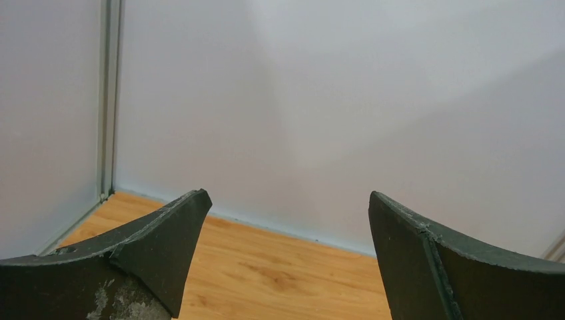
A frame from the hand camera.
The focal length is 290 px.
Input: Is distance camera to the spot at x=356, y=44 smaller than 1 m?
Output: yes
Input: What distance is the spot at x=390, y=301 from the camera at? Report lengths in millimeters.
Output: The spot at x=390, y=301 appears at a camera distance of 118 mm.
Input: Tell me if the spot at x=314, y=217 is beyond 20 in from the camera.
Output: yes
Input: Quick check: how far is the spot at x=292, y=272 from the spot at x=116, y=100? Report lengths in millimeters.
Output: distance from the spot at x=292, y=272 to the spot at x=116, y=100 is roughly 553 mm
